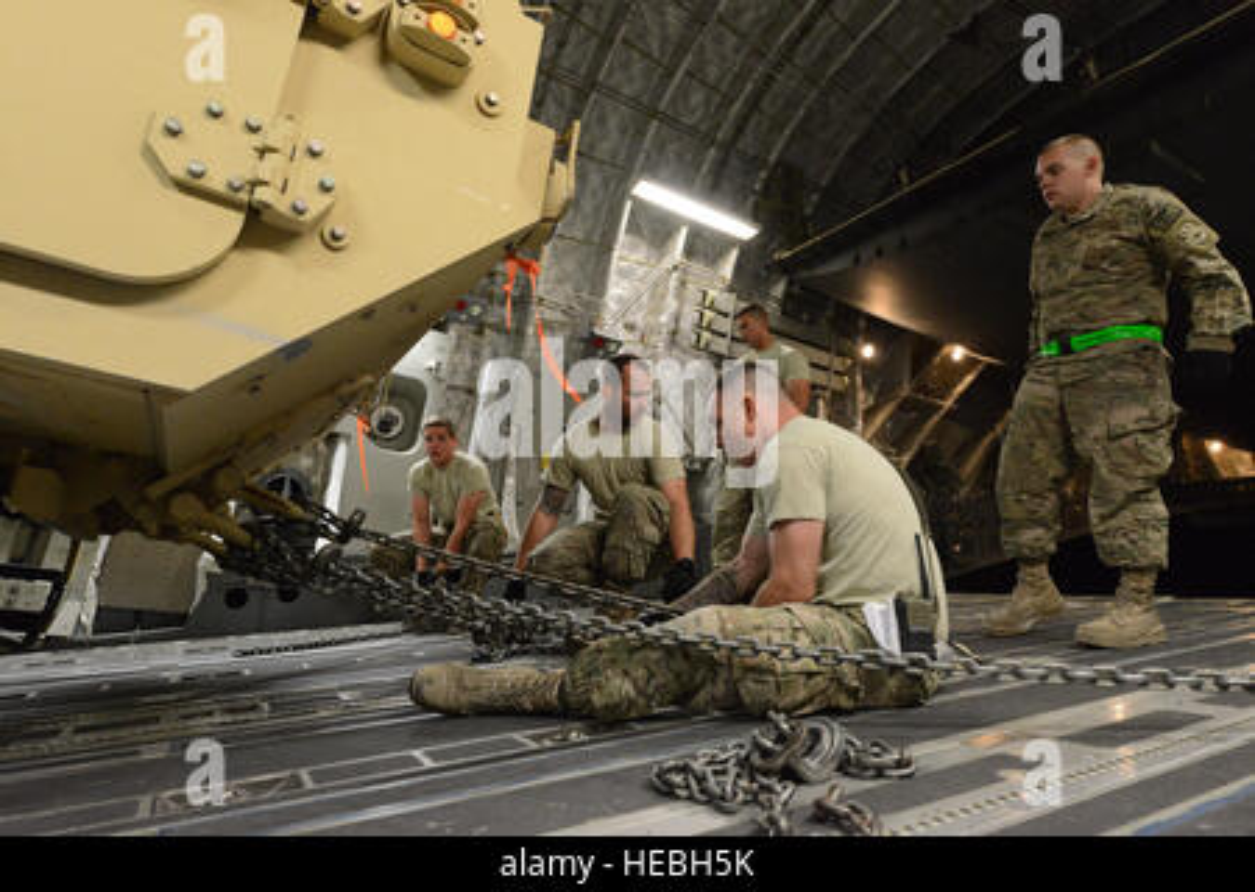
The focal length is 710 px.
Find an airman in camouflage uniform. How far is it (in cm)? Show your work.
Pixel: (779, 567)
Endpoints: (444, 712), (907, 500)
Size in the image = √((907 - 444)² + (712 - 500)²) = 509 px
True size ≈ 102.2 cm
Distance = focal length × true size / size in the image = 710 × 102.2 / 509 = 142.6 cm
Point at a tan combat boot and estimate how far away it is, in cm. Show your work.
Pixel: (486, 689)
Endpoints: (411, 689), (556, 689)
Size in the image = 556 - 411 = 145 px
True size ≈ 29.5 cm
Distance = focal length × true size / size in the image = 710 × 29.5 / 145 = 144.4 cm
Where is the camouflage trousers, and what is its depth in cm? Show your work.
Pixel: (734, 675)
Endpoints: (564, 678), (935, 675)
Size in the image = √((935 - 564)² + (678 - 675)²) = 371 px
True size ≈ 70.8 cm
Distance = focal length × true size / size in the image = 710 × 70.8 / 371 = 135.5 cm
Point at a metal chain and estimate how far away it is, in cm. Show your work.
Pixel: (782, 773)
Endpoints: (651, 776), (913, 770)
Size in the image = √((913 - 651)² + (776 - 770)²) = 262 px
True size ≈ 37.8 cm
Distance = focal length × true size / size in the image = 710 × 37.8 / 262 = 102.4 cm
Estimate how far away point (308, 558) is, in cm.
176.4
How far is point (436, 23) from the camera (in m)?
1.13
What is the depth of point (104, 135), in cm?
92.1
